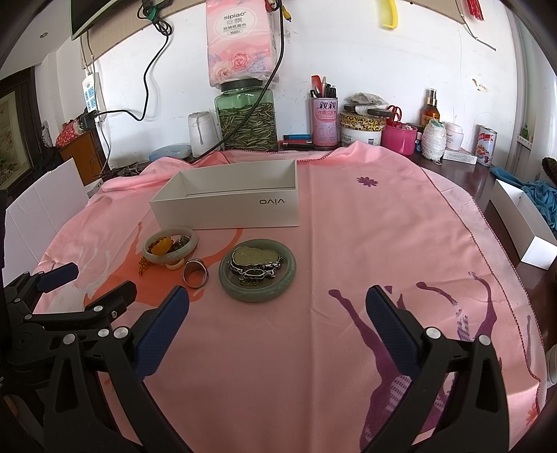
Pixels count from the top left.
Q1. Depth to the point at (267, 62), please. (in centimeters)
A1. 30.7 cm

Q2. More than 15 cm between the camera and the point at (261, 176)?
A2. Yes

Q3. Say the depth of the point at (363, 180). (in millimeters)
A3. 319 mm

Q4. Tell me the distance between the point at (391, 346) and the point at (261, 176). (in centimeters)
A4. 27.7 cm

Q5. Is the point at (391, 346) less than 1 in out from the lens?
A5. No

